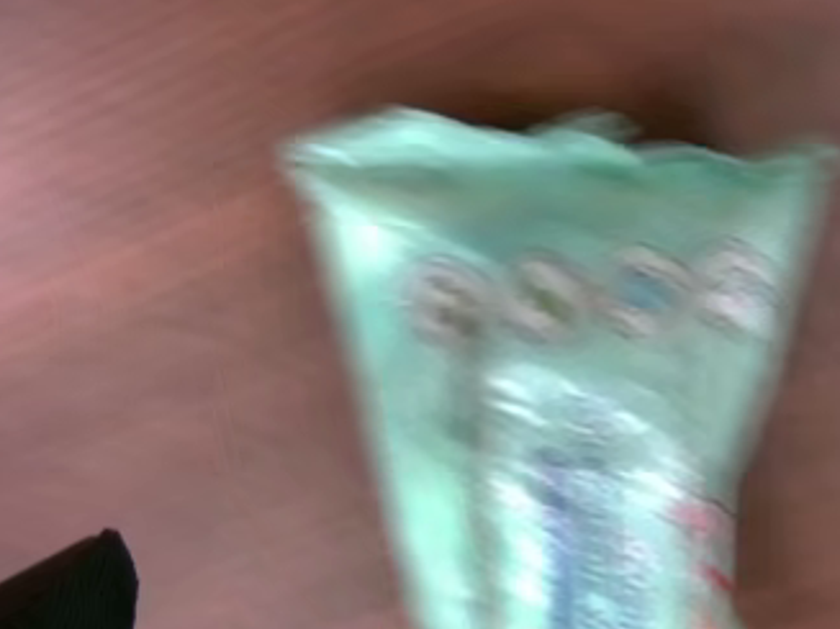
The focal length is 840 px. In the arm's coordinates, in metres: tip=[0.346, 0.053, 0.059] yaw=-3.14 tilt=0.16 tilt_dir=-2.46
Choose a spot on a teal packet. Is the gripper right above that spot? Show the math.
Teal packet: pixel (568, 265)
Where the gripper would land: (506, 428)
Gap right in the picture: about 0.010 m
Gap up in the picture: about 0.025 m
Picture right, in the arm's axes = (cos(yaw), sin(yaw)) = (cos(-3.14), sin(-3.14)) = (-1.000, -0.002)
Picture up, in the arm's axes = (-sin(yaw), cos(yaw)) = (0.002, -1.000)
Move = gap right * picture right + gap up * picture up = 0.010 * (-1.000, -0.002) + 0.025 * (0.002, -1.000) = (-0.010, -0.025) m
Target = tip + move = (0.346, 0.053) + (-0.010, -0.025) = (0.336, 0.028) m
Length of the move = sqrt((-0.010)^2 + (-0.025)^2) = 0.027 m
Lined up (within 0.02 m)? 0.027 >= 0.02, so no
